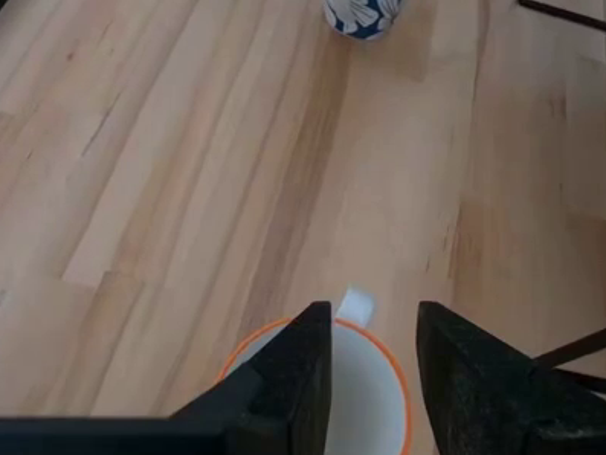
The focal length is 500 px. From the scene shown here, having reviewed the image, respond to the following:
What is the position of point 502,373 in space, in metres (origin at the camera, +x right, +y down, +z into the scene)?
(0.029, 0.021, 0.069)

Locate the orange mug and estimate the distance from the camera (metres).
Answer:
(365, 406), 0.214 metres

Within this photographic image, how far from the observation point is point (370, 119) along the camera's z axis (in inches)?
16.28

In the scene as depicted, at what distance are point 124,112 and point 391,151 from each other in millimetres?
208

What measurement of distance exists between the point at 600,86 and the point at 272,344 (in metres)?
0.520

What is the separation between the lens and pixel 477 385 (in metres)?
0.070

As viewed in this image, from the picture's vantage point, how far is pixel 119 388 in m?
0.298

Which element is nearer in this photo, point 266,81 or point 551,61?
point 266,81

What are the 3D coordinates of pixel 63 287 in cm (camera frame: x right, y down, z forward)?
(-15.0, 3.8, 32.0)

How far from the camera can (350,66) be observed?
437mm

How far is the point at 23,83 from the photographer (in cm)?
38.2

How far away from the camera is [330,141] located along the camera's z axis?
0.398 metres

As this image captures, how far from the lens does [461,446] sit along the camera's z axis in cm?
7.8

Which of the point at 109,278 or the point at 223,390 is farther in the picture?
the point at 109,278

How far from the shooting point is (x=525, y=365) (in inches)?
2.82

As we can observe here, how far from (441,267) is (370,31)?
20.8 centimetres

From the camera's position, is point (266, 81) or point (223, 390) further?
point (266, 81)

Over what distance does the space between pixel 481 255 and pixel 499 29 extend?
0.845 ft
